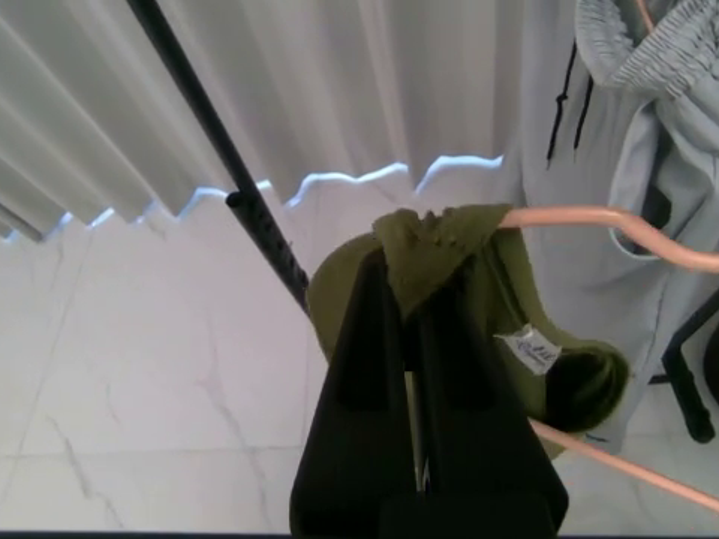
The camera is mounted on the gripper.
The distance from the camera to pixel (152, 151) is 145cm.
The depth of pixel (710, 306) is 91cm.
Between pixel (101, 216) and pixel (243, 491), the one closer to the camera is pixel (243, 491).
Relative to the camera, pixel (358, 87) sits at a depth of 127cm.
